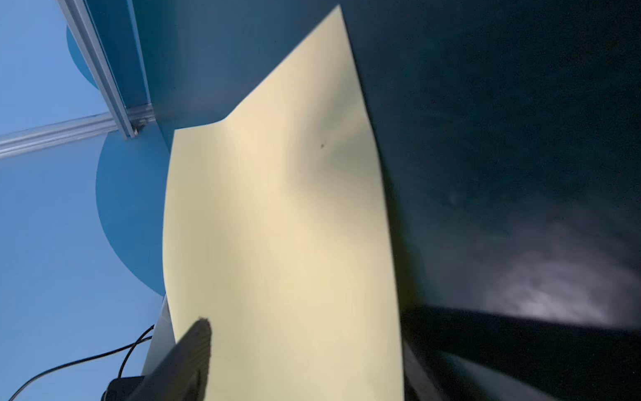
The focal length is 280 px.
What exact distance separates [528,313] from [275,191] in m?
0.11

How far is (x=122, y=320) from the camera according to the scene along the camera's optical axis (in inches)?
24.85

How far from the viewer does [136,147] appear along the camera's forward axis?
0.69 meters

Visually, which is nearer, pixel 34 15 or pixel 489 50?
pixel 489 50

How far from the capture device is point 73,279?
60.1 cm

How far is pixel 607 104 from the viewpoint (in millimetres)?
41

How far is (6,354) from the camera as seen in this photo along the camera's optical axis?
542 mm

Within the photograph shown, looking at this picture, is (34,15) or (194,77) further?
(34,15)

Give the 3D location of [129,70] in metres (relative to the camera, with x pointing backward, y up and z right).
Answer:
(-0.533, 0.255, -0.403)

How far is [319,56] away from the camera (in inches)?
3.35

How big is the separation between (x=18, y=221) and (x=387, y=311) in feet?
2.78

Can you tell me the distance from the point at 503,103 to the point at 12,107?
2.796ft

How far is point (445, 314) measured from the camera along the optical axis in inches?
3.11

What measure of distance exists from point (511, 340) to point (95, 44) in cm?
58.2

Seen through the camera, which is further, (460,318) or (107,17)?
(107,17)

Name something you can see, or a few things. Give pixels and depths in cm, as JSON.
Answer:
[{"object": "sheet", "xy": [284, 225], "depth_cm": 14.4}]

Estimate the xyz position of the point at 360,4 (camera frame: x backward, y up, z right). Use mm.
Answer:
(-67, 45, 9)

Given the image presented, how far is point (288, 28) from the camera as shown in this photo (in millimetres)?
94
